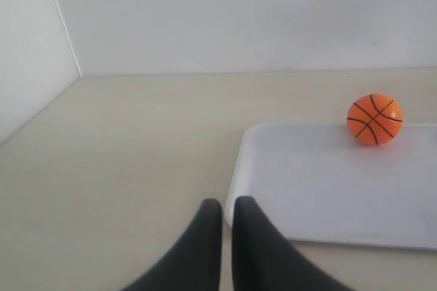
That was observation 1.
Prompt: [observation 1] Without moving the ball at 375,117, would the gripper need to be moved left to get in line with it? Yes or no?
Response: no

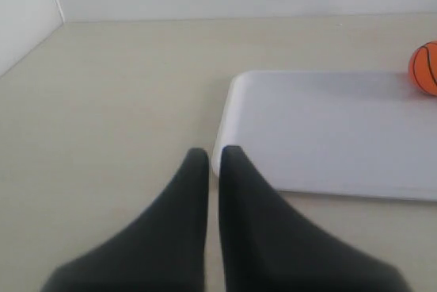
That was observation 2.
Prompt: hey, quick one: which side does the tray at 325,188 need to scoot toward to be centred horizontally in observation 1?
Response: left

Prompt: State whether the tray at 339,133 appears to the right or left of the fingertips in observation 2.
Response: right

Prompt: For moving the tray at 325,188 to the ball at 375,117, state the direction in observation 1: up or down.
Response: up

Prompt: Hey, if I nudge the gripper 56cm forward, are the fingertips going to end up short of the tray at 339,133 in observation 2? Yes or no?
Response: no

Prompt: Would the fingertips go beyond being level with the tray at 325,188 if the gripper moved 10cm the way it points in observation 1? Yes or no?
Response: no

